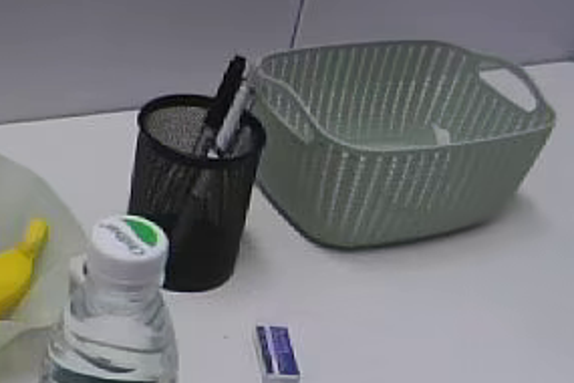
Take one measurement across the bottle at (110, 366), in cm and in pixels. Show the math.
True size ≈ 5.6 cm
Edge pixels: (47, 353), (177, 381)
Size in the image = √((177 - 47)² + (381 - 353)²) = 133 px
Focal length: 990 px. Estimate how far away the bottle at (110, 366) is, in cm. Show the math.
Depth = focal length · true size / size in the image = 990 · 5.6 / 133 = 41.7 cm
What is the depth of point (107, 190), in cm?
72.2
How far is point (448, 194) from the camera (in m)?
0.70
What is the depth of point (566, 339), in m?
0.67
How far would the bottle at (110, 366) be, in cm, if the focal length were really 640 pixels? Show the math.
Depth = focal length · true size / size in the image = 640 · 5.6 / 133 = 26.9 cm
